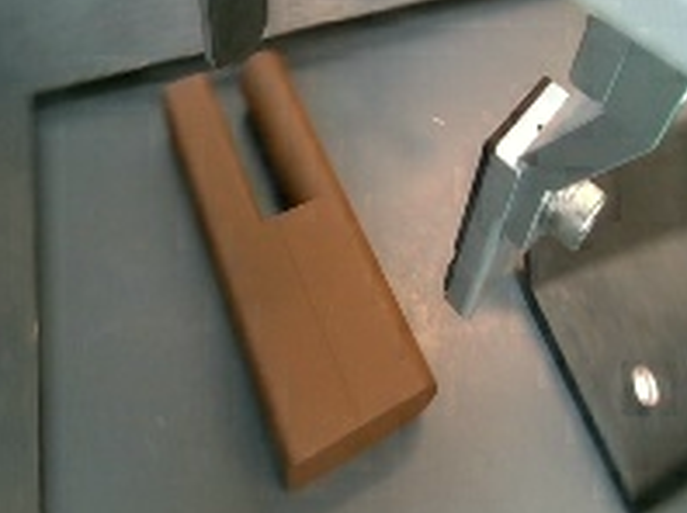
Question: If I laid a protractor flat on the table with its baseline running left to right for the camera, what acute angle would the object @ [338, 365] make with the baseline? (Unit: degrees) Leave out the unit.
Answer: 63

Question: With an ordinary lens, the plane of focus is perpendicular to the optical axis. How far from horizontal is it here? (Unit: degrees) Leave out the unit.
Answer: 35

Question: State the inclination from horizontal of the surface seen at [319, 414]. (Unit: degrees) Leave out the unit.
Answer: 1

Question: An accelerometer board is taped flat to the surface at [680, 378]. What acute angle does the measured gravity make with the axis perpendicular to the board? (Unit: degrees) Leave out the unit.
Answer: 2

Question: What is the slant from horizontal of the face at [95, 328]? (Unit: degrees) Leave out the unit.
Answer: 0

